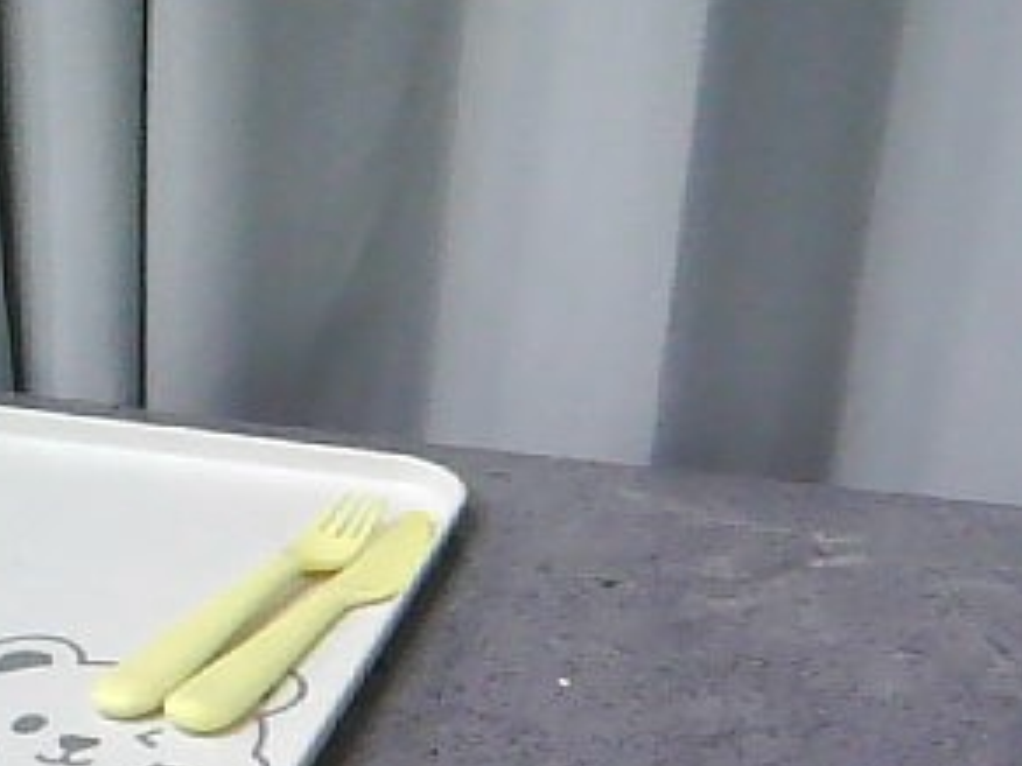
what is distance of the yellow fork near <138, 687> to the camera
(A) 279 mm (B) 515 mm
B
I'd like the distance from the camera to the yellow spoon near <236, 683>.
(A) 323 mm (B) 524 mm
B
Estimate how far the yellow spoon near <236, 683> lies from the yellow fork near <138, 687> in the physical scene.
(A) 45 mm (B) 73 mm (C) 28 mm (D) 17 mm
C
